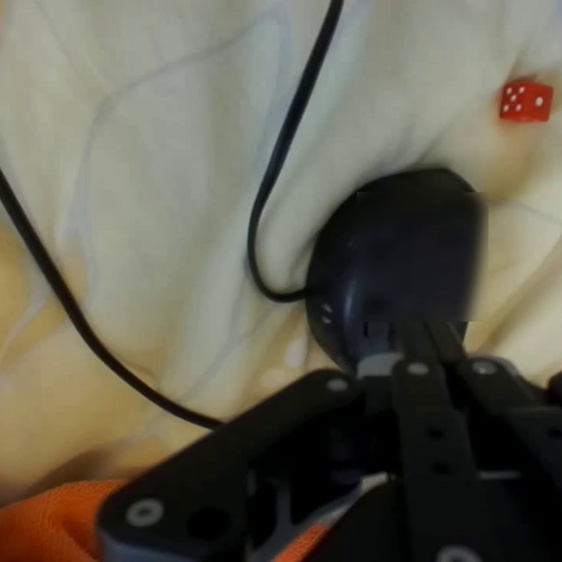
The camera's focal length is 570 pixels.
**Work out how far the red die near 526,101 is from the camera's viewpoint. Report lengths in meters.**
0.241 meters

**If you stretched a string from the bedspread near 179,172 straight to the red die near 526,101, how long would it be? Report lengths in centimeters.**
14.7 centimeters

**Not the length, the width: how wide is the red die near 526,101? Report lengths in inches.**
0.9 inches

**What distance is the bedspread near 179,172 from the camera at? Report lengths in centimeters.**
21.5 centimeters

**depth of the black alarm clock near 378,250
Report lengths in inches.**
8.7 inches

